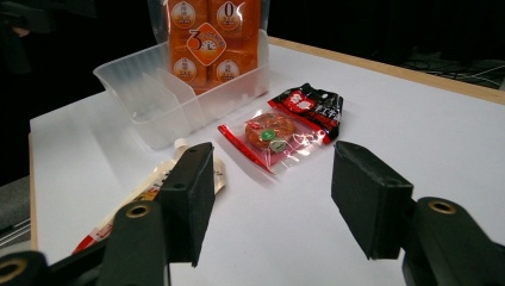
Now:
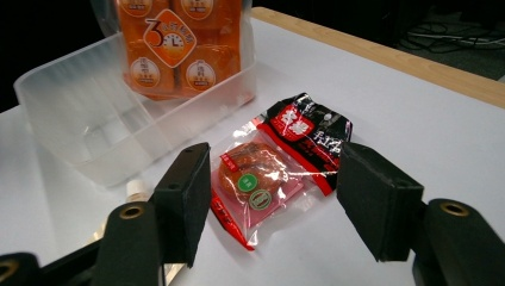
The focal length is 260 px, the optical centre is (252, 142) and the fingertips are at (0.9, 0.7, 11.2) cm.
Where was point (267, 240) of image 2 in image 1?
[284, 171]
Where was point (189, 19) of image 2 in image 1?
[222, 30]
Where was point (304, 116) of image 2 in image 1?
[307, 97]
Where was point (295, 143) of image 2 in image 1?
[302, 113]
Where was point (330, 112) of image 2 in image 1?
[326, 92]
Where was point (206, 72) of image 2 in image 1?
[232, 69]
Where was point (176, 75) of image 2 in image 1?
[209, 72]
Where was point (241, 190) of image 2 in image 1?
[263, 139]
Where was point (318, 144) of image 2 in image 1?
[319, 114]
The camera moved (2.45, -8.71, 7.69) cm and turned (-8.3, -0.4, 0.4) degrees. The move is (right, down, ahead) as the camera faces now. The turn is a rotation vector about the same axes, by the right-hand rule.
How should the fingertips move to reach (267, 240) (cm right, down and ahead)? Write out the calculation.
Same point in image 1: (284, 171)
Lens distortion: small
Without the rotation = (284, 171) rotated by (8.3, 0.4, -0.4) degrees = (286, 133)
Shift in y = 133 - 240 = -107 px
Pixels from centre = 133 - 142 = -9 px
Depth = (focal length × move down - pixels from centre × move ahead) / shift = (260 × (-8.71) - (-9) × 7.69) / (-107) = (-2264.6 - (-69.21)) / (-107) = -2195.39 / (-107) = 20.5 cm
Right of the camera = (x - centre x) × depth / focal length = (267 - 252) × 20.5 / 260 = 1.2 cm
Down from the camera = (y - centre y) × depth / focal length = (240 - 142) × 20.5 / 260 = 7.7 cm
From the fingertips = (right, down, depth) - fingertips = (1.2, 7.7, 20.5) - (0.9, 0.7, 11.2) = (0.3, 7.0, 9.3) cm
If I closed now, would that point be between the fingertips? no
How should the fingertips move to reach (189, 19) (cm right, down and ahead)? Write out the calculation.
Same point in image 1: (222, 30)
Lens distortion: small
Without the rotation = (222, 30) rotated by (8.3, 0.4, -0.4) degrees = (221, -18)
Shift in y = -18 - 19 = -37 px
Pixels from centre = -18 - 142 = -160 px
Depth = (focal length × move down - pixels from centre × move ahead) / shift = (260 × (-8.71) - (-160) × 7.69) / (-37) = (-2264.6 - (-1230.4)) / (-37) = -1034.2 / (-37) = 28.0 cm
Right of the camera ≈ -6.7 cm
Down from the camera ≈ -13.4 cm
From the fingertips = (right, down, depth) - fingertips = (-6.7, -13.4, 28.0) - (0.9, 0.7, 11.2) = (-7.6, -14.1, 16.8) cm
If I closed now, would that point be between the fingertips? no
